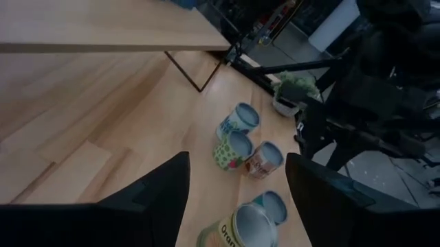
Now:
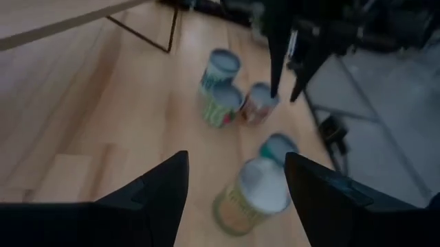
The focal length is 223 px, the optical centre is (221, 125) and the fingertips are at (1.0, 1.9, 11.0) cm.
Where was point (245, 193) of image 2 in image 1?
[236, 230]
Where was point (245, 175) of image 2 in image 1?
[242, 213]
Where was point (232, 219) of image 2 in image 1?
out of view
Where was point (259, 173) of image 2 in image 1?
[253, 216]
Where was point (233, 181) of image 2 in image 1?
[228, 217]
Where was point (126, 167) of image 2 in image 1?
[136, 174]
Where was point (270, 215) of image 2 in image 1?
out of view
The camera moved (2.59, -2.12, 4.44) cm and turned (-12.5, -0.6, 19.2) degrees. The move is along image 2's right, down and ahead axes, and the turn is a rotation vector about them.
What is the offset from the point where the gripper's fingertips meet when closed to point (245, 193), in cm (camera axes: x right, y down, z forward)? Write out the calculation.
In image 1: (236, 230)
Lens distortion: small
Without the rotation = (236, 230) rotated by (12.5, 0.6, -19.2) degrees = (261, 166)
Parallax in y = 166 − 193 = -27 px
Pixels from centre = 166 − 125 = 41 px
Depth = (focal length × move down − pixels from centre × move ahead) ÷ parallax = (223 × (-2.12) − 41 × 4.44) ÷ (-27) = (-472.76 − 182.04) ÷ (-27) = -654.8 ÷ (-27) = 24.3 cm
Right of the camera = (x − centre x) × depth ÷ focal length = (245 − 221) × 24.3 ÷ 223 = 2.6 cm
Down from the camera = (y − centre y) × depth ÷ focal length = (193 − 125) × 24.3 ÷ 223 = 7.4 cm
Offset = (right, down, depth) − fingertips = (2.6, 7.4, 24.3) − (1.0, 1.9, 11.0) = (1.6, 5.5, 13.3) cm
Between the fingers? no
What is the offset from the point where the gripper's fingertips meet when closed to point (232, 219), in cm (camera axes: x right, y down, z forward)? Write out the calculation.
In image 1: out of view, so can't triangulate
Depth ≈ 27.6 cm
Right of the camera = (x − centre x) × depth ÷ focal length = (232 − 221) × 27.6 ÷ 223 = 1.4 cm
Down from the camera = (y − centre y) × depth ÷ focal length = (219 − 125) × 27.6 ÷ 223 = 11.6 cm
Offset = (right, down, depth) − fingertips = (1.4, 11.6, 27.6) − (1.0, 1.9, 11.0) = (0.4, 9.7, 16.6) cm
Between the fingers? no
